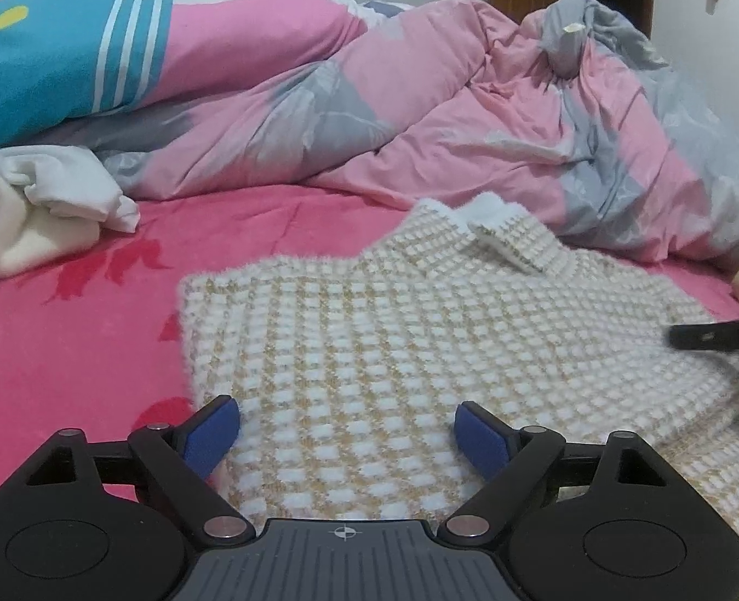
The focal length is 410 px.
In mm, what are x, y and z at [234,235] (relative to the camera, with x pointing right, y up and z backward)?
(-112, 55, -327)

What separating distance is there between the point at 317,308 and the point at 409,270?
0.10 m

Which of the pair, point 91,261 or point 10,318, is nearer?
point 10,318

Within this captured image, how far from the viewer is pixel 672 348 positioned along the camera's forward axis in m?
0.24

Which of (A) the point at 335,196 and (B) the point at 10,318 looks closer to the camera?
(B) the point at 10,318

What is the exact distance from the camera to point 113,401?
16.1 cm

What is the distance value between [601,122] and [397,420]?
20.76 inches

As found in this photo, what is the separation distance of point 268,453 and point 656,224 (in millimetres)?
515

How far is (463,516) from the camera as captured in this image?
63 mm

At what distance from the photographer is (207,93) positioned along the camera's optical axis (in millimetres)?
414

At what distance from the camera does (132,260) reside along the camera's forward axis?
0.913 ft

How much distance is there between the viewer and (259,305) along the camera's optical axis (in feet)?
0.71

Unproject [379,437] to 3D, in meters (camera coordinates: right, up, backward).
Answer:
(0.004, -0.050, -0.145)

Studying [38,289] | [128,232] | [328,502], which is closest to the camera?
[328,502]

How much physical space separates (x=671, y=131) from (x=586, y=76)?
6.50 inches

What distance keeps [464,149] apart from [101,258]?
0.39 m

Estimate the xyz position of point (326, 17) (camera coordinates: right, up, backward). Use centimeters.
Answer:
(-5.6, 41.1, -49.1)

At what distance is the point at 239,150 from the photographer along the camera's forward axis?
383 mm

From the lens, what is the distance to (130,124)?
373 mm

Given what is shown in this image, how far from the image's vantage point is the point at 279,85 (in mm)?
431

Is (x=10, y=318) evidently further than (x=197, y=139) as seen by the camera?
No

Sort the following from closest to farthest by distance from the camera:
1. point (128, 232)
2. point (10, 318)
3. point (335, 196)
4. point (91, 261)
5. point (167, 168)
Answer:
point (10, 318)
point (91, 261)
point (128, 232)
point (167, 168)
point (335, 196)

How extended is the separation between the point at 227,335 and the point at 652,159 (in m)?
0.54
